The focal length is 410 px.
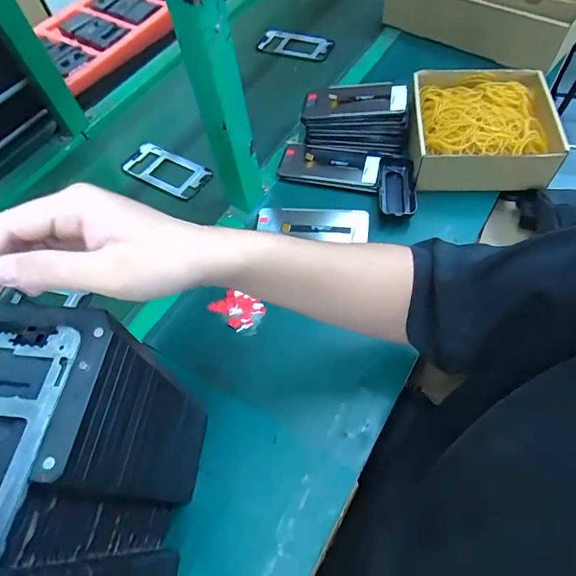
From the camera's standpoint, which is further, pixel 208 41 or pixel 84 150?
pixel 84 150

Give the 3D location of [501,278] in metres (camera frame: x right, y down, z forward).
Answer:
(0.157, -0.007, 0.298)

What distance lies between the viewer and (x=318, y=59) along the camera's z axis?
33.71 inches

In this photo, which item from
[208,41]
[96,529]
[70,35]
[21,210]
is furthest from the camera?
[70,35]

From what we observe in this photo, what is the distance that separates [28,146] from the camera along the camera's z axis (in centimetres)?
74.6

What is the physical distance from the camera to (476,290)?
0.306 meters

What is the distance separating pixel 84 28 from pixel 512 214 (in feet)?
2.859

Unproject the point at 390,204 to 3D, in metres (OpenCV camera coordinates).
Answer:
(0.153, -0.124, 0.602)

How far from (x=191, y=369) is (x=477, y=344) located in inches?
12.34

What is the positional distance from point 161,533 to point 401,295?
0.330 meters

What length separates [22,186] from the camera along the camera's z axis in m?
0.725

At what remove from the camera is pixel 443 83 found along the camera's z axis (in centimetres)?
64.7

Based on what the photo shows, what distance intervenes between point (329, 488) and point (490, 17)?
0.825 metres

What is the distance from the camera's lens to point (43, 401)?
9.56 inches

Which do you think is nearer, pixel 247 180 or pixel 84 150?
pixel 247 180

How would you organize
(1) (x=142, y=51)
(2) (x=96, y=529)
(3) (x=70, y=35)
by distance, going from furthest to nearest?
(3) (x=70, y=35) → (1) (x=142, y=51) → (2) (x=96, y=529)

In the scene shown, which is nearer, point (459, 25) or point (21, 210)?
point (21, 210)

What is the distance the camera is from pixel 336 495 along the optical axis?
1.383 feet

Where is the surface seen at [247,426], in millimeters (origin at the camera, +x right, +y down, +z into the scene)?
(-46, 160, 469)

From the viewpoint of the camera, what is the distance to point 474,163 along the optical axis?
56.4 centimetres

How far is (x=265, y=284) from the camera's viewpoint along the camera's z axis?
30.7 cm

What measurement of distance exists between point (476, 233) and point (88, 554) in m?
0.580

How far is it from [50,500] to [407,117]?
2.045ft
